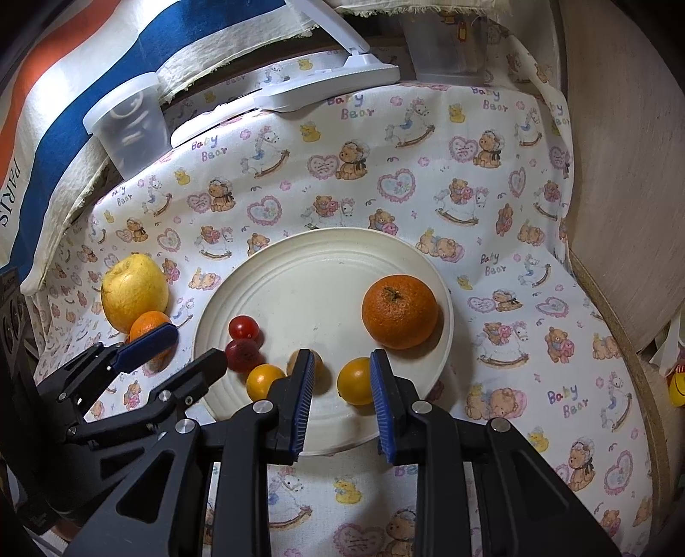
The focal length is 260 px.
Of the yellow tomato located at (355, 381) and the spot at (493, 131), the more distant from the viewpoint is the spot at (493, 131).
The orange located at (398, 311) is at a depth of 15.3 cm.
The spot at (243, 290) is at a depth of 23.1 cm.
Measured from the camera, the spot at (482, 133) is 18.4 cm away.
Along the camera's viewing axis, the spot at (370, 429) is 13.1 cm out.
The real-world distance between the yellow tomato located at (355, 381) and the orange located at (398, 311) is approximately 4.8 cm.
